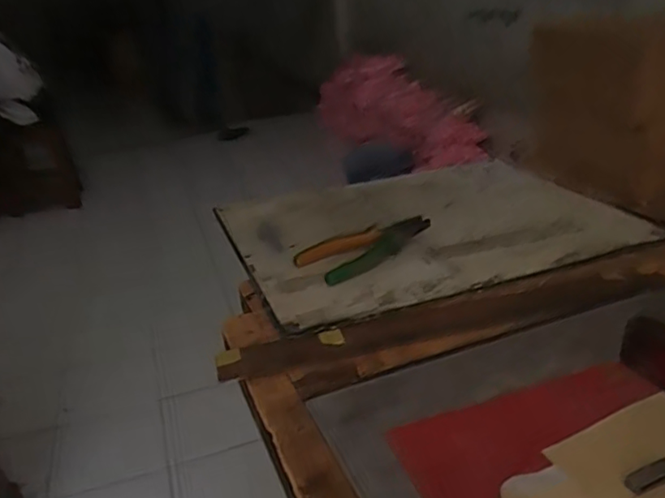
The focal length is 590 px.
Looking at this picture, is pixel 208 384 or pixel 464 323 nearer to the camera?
pixel 464 323

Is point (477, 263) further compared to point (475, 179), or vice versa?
point (475, 179)

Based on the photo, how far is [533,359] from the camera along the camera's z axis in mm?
485

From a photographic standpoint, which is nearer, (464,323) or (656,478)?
(656,478)

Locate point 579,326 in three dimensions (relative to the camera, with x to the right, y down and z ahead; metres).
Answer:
(0.225, 0.071, 0.528)

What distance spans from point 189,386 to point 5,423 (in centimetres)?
51.6

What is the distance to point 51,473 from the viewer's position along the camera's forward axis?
1.716 m

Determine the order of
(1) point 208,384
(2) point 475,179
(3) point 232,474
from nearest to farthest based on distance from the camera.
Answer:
(2) point 475,179, (3) point 232,474, (1) point 208,384

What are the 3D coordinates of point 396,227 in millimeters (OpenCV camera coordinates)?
(76, -25, 699)

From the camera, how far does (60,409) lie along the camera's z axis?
1.826m

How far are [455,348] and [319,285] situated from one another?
171 mm

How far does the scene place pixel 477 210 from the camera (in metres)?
0.769

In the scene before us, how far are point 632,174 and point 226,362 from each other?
0.610 metres

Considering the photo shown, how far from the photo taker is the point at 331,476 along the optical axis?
1.281 ft

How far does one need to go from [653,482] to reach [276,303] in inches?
13.96

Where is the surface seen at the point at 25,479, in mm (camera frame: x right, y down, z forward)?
(-852, 643, 1690)

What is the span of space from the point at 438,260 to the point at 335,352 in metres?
0.194

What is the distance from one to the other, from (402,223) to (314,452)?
357mm

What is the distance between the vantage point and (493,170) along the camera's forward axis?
925 mm

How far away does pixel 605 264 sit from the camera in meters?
0.635

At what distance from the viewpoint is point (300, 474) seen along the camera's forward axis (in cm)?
39.6

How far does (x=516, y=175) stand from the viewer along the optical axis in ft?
2.960

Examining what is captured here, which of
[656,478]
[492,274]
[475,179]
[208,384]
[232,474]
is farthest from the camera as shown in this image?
[208,384]
